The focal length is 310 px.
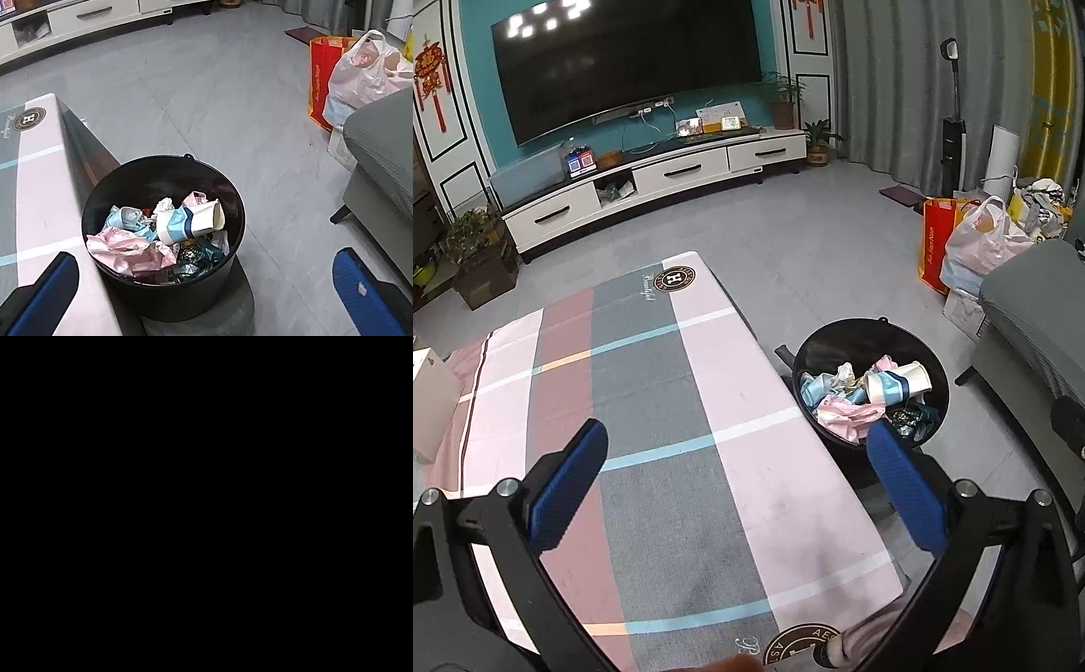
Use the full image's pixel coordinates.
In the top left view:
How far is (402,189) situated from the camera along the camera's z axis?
1.673 ft

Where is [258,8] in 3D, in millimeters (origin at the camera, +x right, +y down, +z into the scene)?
(425, -1300, 2254)

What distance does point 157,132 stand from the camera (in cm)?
117.5

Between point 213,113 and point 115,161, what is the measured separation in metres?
0.535

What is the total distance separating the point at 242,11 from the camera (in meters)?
2.182

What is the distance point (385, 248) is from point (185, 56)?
1.396 meters

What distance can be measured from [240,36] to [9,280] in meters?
1.850

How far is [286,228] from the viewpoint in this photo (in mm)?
871

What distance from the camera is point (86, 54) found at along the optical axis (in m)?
1.720

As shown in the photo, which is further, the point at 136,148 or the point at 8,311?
the point at 136,148

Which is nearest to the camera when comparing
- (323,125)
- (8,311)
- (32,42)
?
(8,311)

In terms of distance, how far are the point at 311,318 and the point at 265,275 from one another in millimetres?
170

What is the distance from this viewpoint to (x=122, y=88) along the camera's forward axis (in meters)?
1.416

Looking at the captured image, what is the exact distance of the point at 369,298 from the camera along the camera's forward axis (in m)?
0.079

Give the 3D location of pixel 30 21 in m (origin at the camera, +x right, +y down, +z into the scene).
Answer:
(-1.102, -0.908, 1.530)

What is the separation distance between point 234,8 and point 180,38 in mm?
755

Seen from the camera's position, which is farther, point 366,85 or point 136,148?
point 136,148

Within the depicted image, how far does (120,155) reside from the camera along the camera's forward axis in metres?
1.102

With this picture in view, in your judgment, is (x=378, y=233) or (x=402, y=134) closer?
(x=402, y=134)

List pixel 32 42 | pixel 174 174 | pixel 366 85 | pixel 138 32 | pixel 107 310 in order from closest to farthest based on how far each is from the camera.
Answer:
pixel 107 310 < pixel 174 174 < pixel 366 85 < pixel 32 42 < pixel 138 32

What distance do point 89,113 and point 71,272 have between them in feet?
4.270

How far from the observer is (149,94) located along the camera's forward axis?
4.486ft

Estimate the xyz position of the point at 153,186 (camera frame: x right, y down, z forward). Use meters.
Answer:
(-0.087, 0.031, 0.497)
